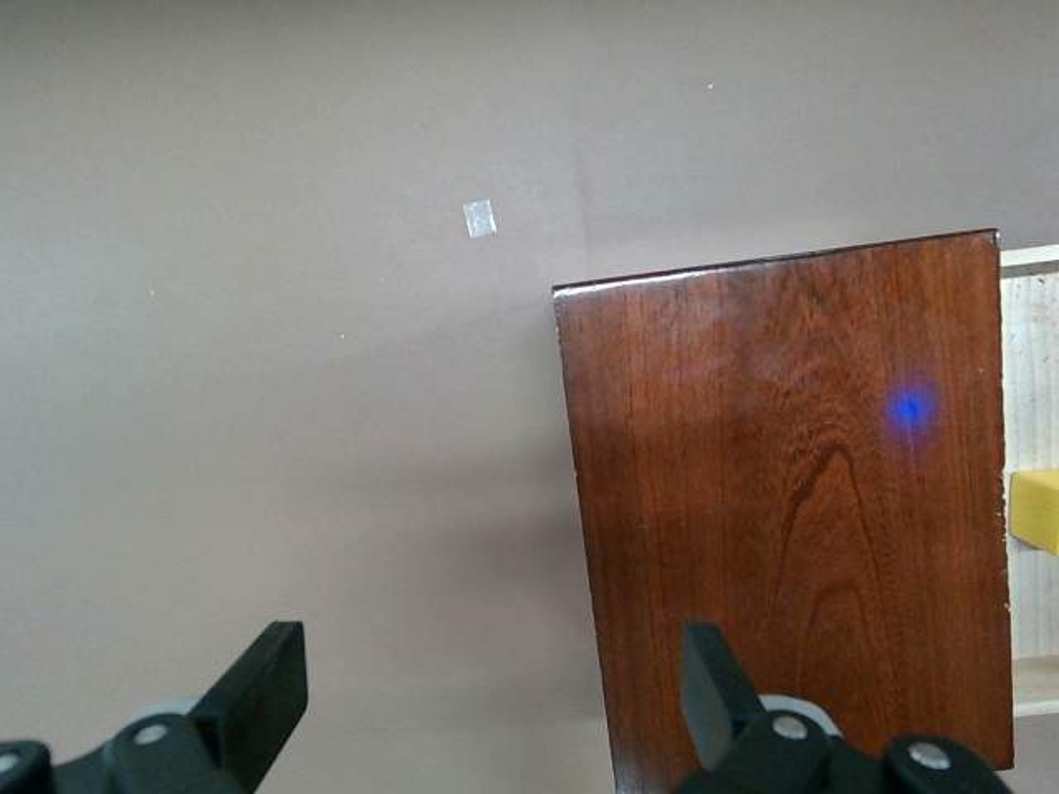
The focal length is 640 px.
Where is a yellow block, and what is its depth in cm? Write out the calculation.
Location: (1035, 488)
Opposite edges: (1034, 472), (1034, 545)
Apparent span = 545 - 472 = 73 px
Physical span ≈ 5.4 cm
Depth = focal length · physical span / apparent span = 640 · 5.4 / 73 = 47.3 cm
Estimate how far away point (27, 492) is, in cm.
62.5
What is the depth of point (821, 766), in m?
0.10
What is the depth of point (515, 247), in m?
0.57
